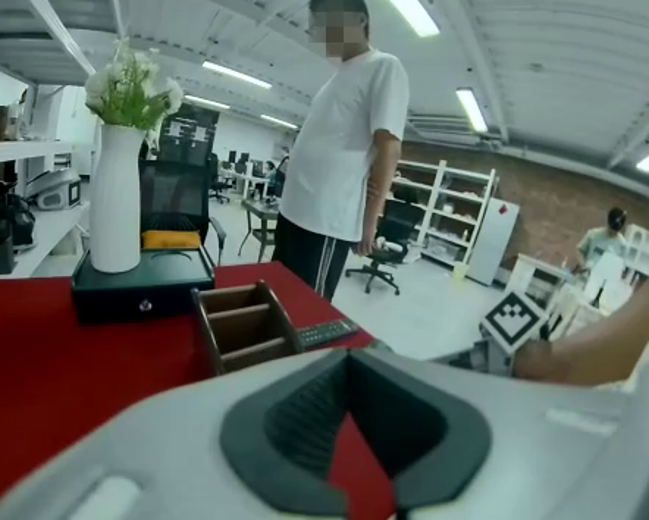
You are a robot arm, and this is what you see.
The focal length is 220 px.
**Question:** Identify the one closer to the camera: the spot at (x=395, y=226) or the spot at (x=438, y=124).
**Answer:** spot at (x=395, y=226)

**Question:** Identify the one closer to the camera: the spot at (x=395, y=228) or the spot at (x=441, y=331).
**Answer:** spot at (x=441, y=331)

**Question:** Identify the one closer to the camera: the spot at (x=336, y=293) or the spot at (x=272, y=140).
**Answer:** spot at (x=336, y=293)

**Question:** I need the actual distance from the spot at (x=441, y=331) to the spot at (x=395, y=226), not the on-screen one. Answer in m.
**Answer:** 1.23

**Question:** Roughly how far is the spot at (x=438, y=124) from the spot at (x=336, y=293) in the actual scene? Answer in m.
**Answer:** 3.93

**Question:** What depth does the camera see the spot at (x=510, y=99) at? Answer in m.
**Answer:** 1.99

